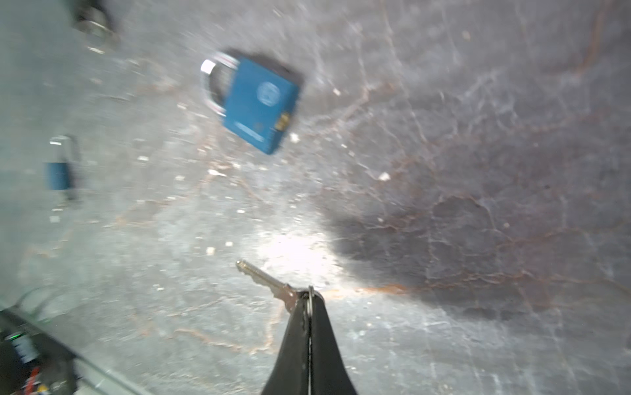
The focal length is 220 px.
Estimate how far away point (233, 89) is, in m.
0.119
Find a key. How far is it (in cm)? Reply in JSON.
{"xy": [283, 291], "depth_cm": 14.0}
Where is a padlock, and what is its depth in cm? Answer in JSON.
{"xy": [261, 96], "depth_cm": 11.3}
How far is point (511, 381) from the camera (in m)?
0.103
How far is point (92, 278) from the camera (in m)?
0.231
